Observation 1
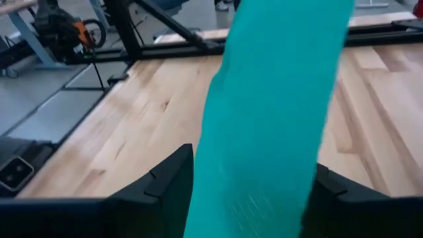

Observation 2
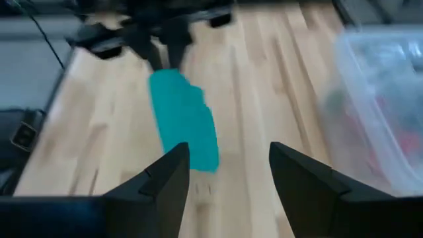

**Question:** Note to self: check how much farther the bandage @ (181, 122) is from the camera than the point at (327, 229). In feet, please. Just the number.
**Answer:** 0.6

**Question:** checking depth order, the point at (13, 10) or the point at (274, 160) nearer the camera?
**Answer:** point at (274, 160)

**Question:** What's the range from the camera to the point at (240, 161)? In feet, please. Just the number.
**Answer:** 1.3

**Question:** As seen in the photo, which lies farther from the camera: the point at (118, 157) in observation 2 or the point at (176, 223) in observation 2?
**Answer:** point at (118, 157) in observation 2

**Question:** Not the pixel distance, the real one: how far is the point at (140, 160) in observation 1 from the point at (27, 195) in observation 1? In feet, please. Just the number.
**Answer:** 0.6

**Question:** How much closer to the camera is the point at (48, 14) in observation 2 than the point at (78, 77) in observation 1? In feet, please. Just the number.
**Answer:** 6.7

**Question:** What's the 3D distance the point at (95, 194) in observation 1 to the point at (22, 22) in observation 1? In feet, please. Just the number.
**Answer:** 11.6

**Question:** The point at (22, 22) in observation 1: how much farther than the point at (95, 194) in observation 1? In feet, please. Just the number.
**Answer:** 7.8

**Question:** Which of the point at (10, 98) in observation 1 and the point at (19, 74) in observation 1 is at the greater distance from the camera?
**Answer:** point at (19, 74) in observation 1

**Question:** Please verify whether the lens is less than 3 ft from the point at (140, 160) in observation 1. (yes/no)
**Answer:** yes

